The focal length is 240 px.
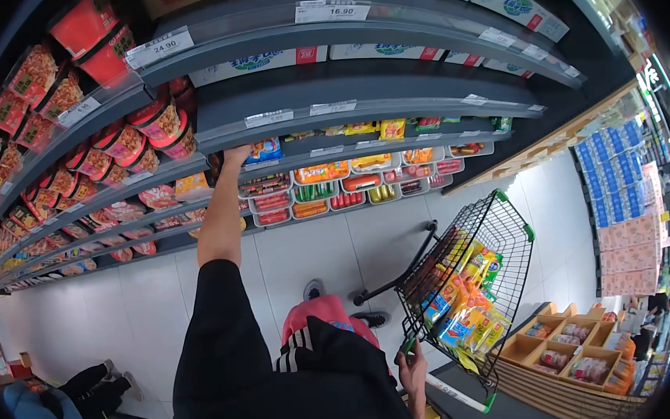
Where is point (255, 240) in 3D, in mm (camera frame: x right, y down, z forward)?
(-494, 190, 1443)

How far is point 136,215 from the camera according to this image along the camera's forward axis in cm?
67.7

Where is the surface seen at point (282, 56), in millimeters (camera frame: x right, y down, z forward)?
(-121, -360, 479)

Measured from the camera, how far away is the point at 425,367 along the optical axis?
0.494m

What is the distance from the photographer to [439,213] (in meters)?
1.616

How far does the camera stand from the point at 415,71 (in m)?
0.611

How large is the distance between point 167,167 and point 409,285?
1055 millimetres

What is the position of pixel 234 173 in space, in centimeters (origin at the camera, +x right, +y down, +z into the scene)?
(-21.8, -7.9, 49.6)

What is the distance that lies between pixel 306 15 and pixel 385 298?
146.9cm

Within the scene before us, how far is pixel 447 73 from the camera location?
0.628 meters

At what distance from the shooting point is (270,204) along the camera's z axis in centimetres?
112.1

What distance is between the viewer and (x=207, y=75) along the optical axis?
1.499ft

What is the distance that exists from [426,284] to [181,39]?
0.999 meters

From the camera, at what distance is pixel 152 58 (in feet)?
0.678

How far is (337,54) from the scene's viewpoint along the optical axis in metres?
0.516
